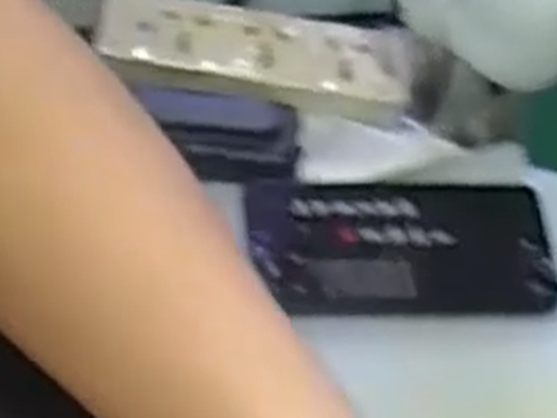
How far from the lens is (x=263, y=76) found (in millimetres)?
685

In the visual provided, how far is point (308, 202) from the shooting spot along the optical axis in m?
0.65

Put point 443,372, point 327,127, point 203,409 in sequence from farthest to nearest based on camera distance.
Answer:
1. point 327,127
2. point 443,372
3. point 203,409

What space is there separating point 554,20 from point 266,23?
164 millimetres

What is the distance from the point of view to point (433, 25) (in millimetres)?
631

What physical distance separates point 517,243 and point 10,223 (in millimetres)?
395

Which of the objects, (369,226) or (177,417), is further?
(369,226)

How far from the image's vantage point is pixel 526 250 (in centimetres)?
66.6

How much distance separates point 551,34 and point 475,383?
172 millimetres

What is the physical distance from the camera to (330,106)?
2.259 feet

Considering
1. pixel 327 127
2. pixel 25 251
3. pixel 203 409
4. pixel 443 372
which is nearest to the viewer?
pixel 203 409

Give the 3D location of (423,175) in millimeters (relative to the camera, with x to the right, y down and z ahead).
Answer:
(76, -18, 680)

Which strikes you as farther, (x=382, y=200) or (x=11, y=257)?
(x=382, y=200)

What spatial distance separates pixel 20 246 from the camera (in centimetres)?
31.8

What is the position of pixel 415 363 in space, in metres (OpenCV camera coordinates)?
(0.066, 0.075, 0.621)

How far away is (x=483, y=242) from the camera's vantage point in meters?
0.66

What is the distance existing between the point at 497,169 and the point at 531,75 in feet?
0.22

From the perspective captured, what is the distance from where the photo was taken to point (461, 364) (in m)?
0.62

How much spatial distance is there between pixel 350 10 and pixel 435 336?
22.7 cm

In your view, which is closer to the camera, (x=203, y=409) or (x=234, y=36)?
(x=203, y=409)

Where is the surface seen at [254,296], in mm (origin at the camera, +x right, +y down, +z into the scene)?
(-6, 21, 300)

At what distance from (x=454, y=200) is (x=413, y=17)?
0.10m

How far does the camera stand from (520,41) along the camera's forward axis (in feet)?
2.06
